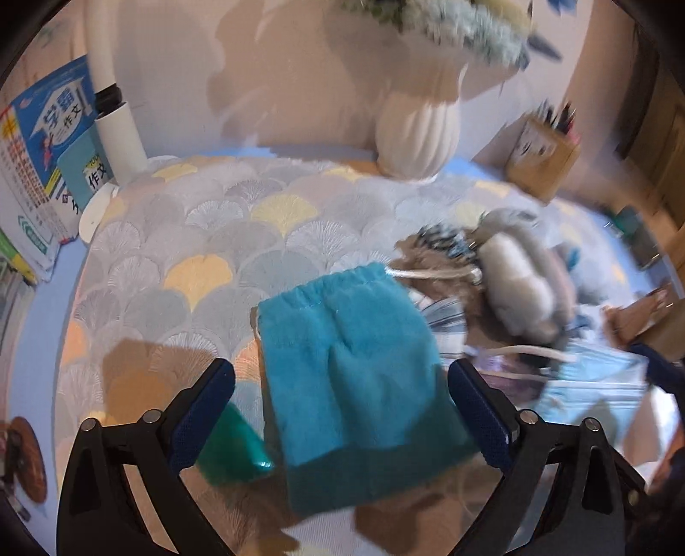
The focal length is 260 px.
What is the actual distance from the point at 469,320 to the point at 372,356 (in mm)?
76

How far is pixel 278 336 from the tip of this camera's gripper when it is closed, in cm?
3.8

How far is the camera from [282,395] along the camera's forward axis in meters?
0.126

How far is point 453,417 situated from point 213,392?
0.102 metres

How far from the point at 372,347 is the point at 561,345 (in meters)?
0.120

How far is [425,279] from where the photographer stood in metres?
0.164

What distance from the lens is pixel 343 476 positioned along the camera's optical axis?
3.67 inches

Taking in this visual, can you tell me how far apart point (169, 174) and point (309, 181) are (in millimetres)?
156

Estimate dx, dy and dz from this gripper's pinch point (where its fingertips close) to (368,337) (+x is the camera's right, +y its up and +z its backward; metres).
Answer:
(0.016, 0.007, -0.005)

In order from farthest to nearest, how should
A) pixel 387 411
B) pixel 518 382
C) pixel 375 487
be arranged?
1. pixel 518 382
2. pixel 387 411
3. pixel 375 487

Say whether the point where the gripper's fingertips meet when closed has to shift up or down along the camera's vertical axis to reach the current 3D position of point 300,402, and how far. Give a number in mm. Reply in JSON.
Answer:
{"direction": "down", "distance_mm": 25}

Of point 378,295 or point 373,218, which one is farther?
point 373,218

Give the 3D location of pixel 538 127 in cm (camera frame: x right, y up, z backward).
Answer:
(27.2, 21.6, -23.1)

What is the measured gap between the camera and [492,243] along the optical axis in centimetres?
13.9

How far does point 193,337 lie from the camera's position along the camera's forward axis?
15.2cm

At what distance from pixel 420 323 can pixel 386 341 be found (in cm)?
2.0

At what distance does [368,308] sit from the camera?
14.3 centimetres

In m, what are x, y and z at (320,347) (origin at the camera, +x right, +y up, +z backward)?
(-0.010, -0.034, -0.141)

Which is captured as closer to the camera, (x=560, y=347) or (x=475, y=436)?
(x=475, y=436)

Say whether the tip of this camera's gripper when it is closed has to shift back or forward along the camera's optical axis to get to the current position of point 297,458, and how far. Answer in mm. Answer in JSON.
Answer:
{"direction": "back", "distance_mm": 30}

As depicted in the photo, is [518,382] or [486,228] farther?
[486,228]

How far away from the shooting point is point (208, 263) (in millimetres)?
183

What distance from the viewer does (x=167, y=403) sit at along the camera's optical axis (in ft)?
0.412

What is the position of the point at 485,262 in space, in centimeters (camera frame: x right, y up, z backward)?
(9.3, 1.5, -14.9)

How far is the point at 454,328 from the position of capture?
0.485 feet

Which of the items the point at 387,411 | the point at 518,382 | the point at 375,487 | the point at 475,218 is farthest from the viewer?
the point at 475,218

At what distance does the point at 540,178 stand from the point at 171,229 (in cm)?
45.4
